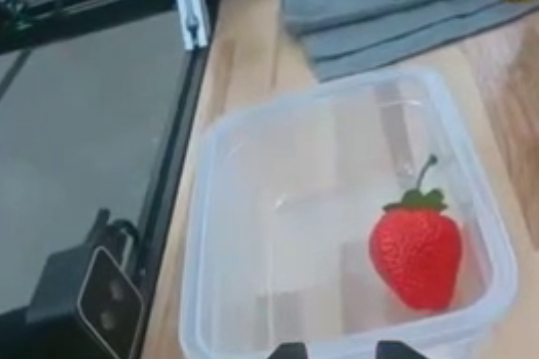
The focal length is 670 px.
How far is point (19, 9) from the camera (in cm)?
68.1
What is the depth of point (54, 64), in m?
2.98
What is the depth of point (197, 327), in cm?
24.3
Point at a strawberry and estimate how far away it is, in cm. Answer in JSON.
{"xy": [415, 241], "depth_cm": 26.9}
